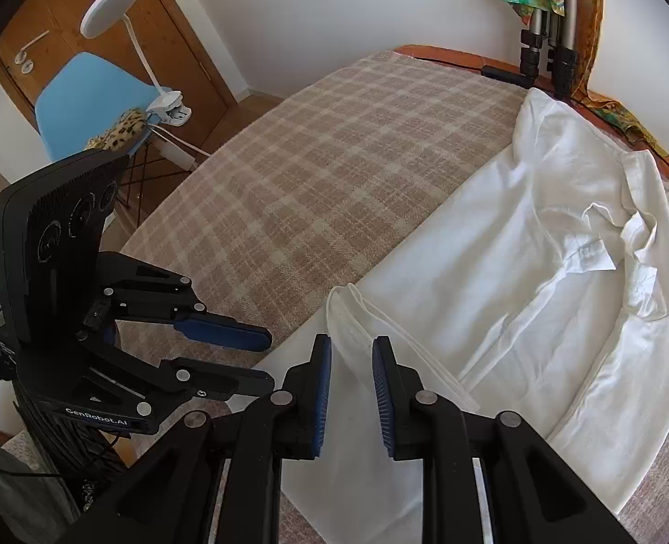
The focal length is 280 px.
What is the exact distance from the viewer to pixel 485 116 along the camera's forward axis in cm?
21.9

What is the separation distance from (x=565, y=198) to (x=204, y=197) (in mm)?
356

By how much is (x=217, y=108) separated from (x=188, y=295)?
1.463 meters

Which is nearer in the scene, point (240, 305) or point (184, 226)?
point (240, 305)

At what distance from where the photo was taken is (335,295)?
0.165 metres

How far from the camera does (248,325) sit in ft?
0.537

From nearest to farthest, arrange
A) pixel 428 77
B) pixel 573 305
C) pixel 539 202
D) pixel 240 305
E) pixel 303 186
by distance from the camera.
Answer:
pixel 573 305 → pixel 539 202 → pixel 240 305 → pixel 303 186 → pixel 428 77

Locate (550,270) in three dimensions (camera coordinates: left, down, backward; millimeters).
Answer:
(-125, -1, -128)

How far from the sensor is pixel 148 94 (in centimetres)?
54.1

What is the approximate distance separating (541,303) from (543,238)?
0.043m

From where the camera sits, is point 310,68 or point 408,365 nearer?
point 408,365

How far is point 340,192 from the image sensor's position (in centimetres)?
22.4

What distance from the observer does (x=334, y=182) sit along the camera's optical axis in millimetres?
232

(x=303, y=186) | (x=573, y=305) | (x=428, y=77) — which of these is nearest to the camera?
(x=573, y=305)

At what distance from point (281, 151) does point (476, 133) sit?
7.96 inches

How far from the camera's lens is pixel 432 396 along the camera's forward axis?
3.04 inches

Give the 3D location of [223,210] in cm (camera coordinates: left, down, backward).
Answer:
(11.4, -6.2, -26.9)

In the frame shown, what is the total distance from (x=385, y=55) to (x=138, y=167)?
807mm

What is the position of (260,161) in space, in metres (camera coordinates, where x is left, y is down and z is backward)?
(0.083, -0.123, -0.291)

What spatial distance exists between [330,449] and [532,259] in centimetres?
16.0

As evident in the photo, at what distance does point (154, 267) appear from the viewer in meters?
0.169

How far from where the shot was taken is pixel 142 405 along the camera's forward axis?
0.301 ft

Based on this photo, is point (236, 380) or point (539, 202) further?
point (539, 202)
